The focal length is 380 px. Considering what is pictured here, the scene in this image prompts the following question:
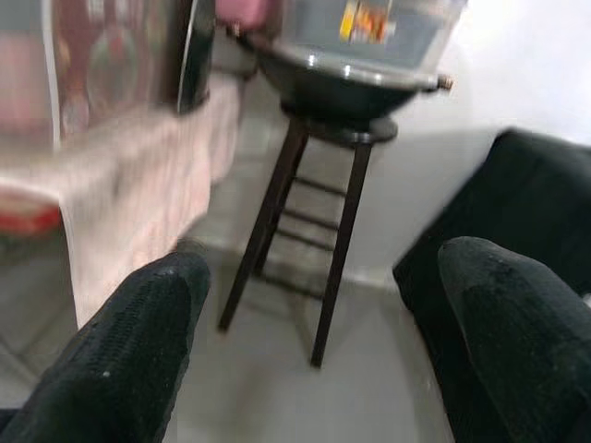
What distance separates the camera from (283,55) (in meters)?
0.706

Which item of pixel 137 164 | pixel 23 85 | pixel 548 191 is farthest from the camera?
pixel 548 191

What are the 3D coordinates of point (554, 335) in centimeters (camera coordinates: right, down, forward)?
(4.3, 1.9, 6.2)

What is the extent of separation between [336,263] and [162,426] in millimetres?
796

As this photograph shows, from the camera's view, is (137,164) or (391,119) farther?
(391,119)

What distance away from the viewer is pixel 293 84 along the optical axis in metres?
0.735

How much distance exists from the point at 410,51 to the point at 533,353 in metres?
0.826

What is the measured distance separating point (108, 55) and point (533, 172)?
85.9 cm

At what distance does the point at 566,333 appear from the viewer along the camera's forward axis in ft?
0.201

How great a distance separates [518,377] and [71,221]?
0.396 m

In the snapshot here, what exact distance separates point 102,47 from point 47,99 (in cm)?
9.3

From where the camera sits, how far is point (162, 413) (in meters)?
0.072

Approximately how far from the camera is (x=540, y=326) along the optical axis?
6.5cm

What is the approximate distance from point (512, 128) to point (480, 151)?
0.282 ft

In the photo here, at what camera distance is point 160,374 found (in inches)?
2.74

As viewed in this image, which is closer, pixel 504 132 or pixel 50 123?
pixel 50 123

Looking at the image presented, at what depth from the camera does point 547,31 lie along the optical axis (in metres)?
0.808

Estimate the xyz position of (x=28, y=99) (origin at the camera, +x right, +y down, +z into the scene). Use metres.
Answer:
(-0.233, -0.106, 0.324)

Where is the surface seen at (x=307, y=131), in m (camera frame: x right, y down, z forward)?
(0.020, -0.193, 0.813)

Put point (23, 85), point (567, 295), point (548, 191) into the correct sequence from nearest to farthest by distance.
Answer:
1. point (567, 295)
2. point (23, 85)
3. point (548, 191)

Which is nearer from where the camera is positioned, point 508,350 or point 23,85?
point 508,350

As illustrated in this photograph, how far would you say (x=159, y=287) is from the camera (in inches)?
3.06

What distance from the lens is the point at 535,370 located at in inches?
2.52
